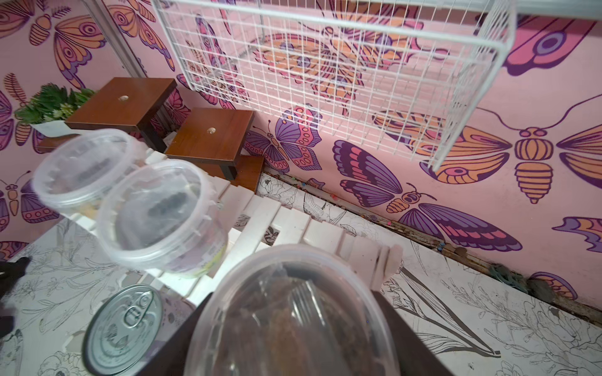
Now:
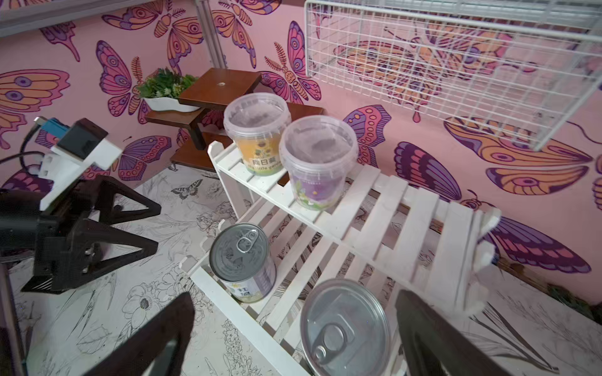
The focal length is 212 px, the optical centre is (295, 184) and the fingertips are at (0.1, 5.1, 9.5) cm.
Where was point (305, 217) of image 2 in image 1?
[179, 289]
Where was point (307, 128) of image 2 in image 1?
[150, 181]
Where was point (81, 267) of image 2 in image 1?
out of view
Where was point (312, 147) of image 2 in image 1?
[149, 212]
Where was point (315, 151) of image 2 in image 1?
[151, 220]
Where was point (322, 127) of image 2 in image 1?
[172, 175]
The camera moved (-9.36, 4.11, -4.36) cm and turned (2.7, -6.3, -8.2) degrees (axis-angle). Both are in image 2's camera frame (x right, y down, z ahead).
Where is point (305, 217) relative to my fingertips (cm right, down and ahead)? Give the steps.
Match in image 1: (179, 289)
Lens distortion: small
Without the rotation = (179, 289) rotated by (-2.7, 6.3, 8.2) degrees = (192, 280)
Disparity in x = 192 − 305 = -113 px
Pixels from centre = 192 − 295 = -103 px
Depth = (focal length × move right − pixels from centre × move ahead) / disparity = (212 × (-9.36) − (-103) × (-4.36)) / (-113) = (-1984.32 − 449.08) / (-113) = -2433.4 / (-113) = 21.5 cm
Right of the camera ≈ 1.0 cm
Down from the camera ≈ 3.1 cm
Offset = (right, down, depth) − fingertips = (1.0, 3.1, 21.5) − (0.1, 5.1, 9.5) = (0.9, -2.0, 12.0) cm
Between the fingers? no
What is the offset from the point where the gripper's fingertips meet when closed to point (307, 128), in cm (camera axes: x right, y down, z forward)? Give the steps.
Match in image 1: (150, 181)
Lens distortion: small
Without the rotation = (150, 181) rotated by (-2.7, 6.3, 8.2) degrees = (183, 173)
Disparity in x = 183 − 307 = -124 px
Pixels from centre = 183 − 295 = -112 px
Depth = (focal length × move right − pixels from centre × move ahead) / disparity = (212 × (-9.36) − (-112) × (-4.36)) / (-124) = (-1984.32 − 488.32) / (-124) = -2472.64 / (-124) = 19.9 cm
Right of the camera ≈ 1.1 cm
Down from the camera ≈ -4.9 cm
Offset = (right, down, depth) − fingertips = (1.1, -4.9, 19.9) − (0.1, 5.1, 9.5) = (1.0, -10.0, 10.4) cm
Between the fingers? no
